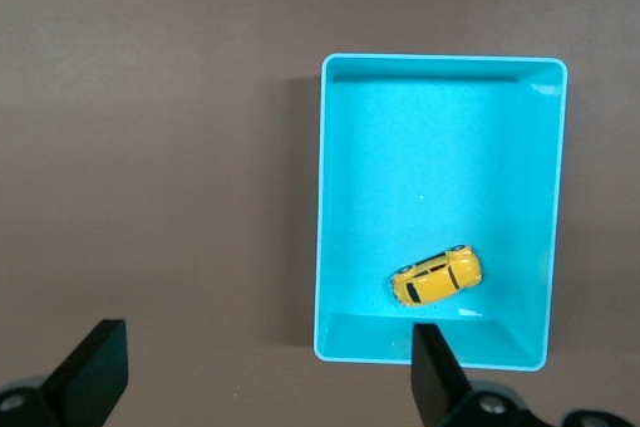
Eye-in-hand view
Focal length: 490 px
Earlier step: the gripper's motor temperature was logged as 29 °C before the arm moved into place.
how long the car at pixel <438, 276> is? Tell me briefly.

The overall length of the car at pixel <438, 276> works out to 10.6 cm.

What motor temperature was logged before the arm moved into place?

29 °C

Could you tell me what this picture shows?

A small yellow toy car lies in a bright blue rectangular bin on a brownish-grey surface, with two dark gripper fingers at the bottom edge.

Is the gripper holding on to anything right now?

No, nothing is between its fingers.

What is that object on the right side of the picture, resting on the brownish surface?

It's a blue rectangular plastic bin.

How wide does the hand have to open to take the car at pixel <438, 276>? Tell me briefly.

The car at pixel <438, 276> is approximately 4.8 cm in width.

